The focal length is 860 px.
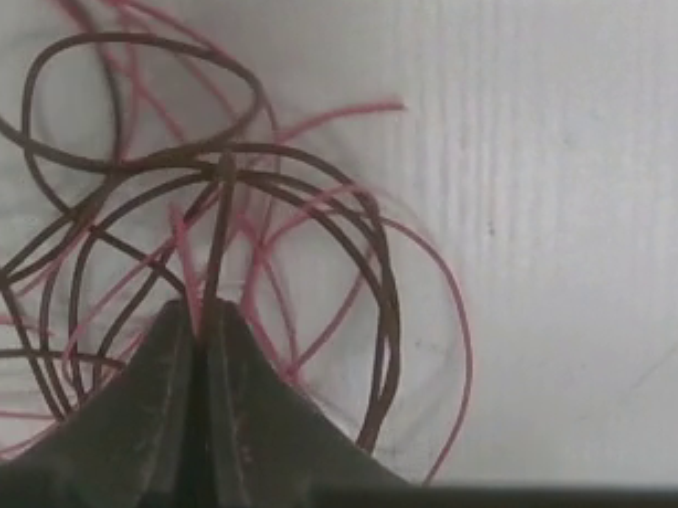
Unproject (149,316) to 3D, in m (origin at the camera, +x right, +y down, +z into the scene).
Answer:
(-0.042, 0.014, 0.186)

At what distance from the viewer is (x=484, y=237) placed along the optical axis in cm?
18.4

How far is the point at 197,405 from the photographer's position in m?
0.111

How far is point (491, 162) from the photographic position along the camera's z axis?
0.177 m

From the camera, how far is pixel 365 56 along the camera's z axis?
166 millimetres

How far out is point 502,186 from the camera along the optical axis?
7.06 inches

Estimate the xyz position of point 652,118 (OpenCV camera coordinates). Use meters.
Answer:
(0.059, -0.026, 0.175)

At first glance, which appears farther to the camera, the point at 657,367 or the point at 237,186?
the point at 657,367

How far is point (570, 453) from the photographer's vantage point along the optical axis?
0.208 m

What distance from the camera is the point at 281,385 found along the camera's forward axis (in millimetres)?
104

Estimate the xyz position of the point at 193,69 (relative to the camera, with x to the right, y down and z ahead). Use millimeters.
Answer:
(-28, -36, 165)

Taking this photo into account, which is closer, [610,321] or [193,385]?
[193,385]

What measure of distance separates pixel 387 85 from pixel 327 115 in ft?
0.042

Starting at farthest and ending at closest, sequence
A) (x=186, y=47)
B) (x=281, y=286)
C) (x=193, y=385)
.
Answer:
(x=281, y=286) → (x=186, y=47) → (x=193, y=385)

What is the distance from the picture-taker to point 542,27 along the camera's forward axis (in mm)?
167

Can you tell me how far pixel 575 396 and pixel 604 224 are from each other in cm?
4.2

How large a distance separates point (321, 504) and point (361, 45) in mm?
140

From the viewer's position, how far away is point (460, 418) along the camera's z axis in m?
0.203

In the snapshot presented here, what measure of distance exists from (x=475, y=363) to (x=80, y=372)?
8.8 centimetres

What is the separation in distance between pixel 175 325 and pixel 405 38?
7.4 centimetres

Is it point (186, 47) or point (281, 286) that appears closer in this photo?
point (186, 47)

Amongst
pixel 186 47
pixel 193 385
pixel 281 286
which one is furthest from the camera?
pixel 281 286

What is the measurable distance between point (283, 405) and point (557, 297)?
10.7 centimetres
